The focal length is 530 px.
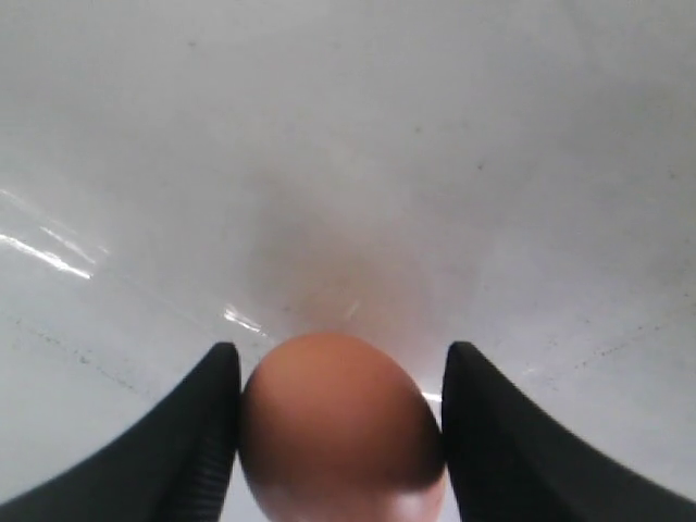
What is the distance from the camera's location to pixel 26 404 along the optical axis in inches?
7.23

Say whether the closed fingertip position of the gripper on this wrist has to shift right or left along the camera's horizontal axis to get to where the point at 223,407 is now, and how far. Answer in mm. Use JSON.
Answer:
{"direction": "left", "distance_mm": 22}

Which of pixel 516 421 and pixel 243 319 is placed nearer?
pixel 516 421

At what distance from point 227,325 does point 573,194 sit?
0.093 meters

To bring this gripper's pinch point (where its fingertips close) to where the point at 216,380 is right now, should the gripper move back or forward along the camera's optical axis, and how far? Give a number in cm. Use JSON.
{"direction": "back", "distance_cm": 2.3}

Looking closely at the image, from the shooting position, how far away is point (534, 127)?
0.334 ft

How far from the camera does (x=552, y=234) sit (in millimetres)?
114

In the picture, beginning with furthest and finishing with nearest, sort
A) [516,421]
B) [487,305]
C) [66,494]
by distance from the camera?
[487,305]
[516,421]
[66,494]

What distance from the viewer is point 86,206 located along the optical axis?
0.130m

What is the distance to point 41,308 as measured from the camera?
0.154 meters

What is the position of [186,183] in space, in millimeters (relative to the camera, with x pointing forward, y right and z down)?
(122, -36, -13)

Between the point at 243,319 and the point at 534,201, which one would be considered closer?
the point at 534,201

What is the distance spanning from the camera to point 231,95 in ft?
0.354

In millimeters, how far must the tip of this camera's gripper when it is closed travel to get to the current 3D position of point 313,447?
23

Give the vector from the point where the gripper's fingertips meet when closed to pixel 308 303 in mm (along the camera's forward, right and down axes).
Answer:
(17, -9, -15)

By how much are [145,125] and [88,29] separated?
2.0 centimetres

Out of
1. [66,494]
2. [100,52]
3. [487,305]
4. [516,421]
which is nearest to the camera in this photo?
[66,494]

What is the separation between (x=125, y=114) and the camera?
0.114 metres

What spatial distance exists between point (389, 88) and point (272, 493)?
7.9 cm

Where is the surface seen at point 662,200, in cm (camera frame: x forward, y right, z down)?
(10.6, 6.2, -0.8)

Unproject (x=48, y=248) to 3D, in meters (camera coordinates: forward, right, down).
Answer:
(0.140, -0.077, 0.002)

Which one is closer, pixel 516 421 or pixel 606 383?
pixel 516 421

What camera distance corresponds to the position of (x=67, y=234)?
13.6 cm

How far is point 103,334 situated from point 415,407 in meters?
0.097

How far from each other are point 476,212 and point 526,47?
3.4cm

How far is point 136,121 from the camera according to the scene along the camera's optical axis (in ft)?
0.376
